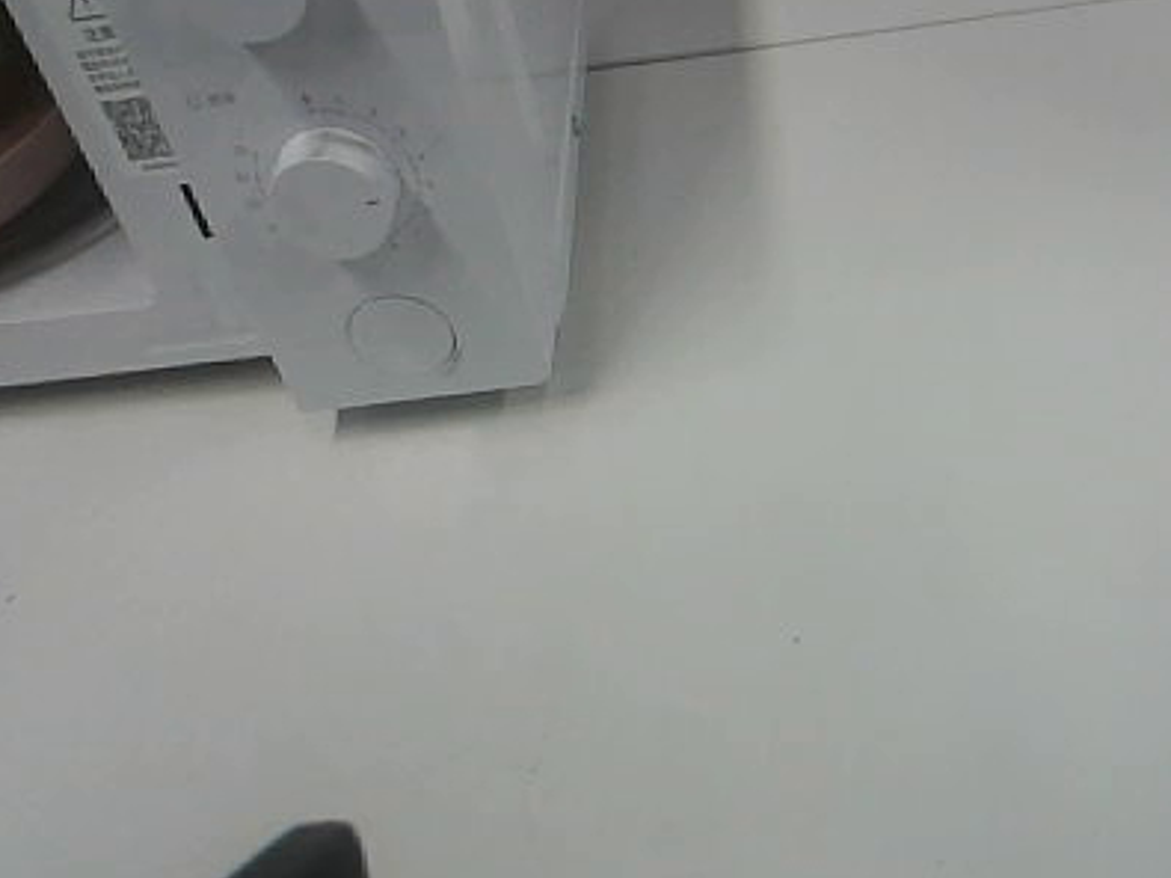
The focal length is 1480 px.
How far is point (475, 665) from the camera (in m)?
0.44
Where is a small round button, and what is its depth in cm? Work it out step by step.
Pixel: (336, 191)
Edge pixels: (311, 250), (358, 138)
Size in the image = sqrt((358 - 311)**2 + (250 - 138)**2) = 121 px
Real size ~ 3.8 cm
Depth = focal length * real size / size in the image = 1480 * 3.8 / 121 = 46.5 cm
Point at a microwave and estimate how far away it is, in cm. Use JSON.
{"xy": [268, 102], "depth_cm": 43.0}
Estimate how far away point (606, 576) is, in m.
0.46
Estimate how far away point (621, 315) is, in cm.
54.7
